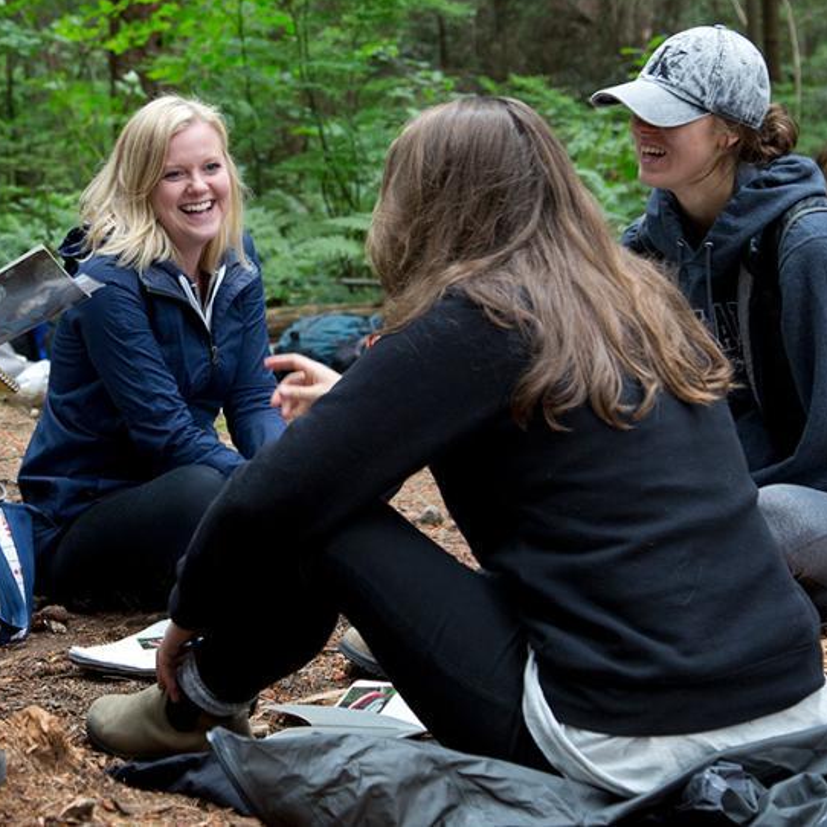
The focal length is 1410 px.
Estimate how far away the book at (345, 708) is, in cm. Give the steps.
Endpoints: (265, 708), (420, 721)
True size ≈ 31.9 cm
Size in pixels = √((420 − 265)² + (721 − 708)²) = 156 px
Depth = focal length × true size ÷ size in pixels = 1410 × 31.9 ÷ 156 = 288.3 cm
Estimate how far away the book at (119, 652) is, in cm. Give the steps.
Endpoints: (67, 656), (170, 625)
True size ≈ 25.5 cm
Size in pixels = √((170 − 67)² + (656 − 625)²) = 108 px
Depth = focal length × true size ÷ size in pixels = 1410 × 25.5 ÷ 108 = 332.9 cm
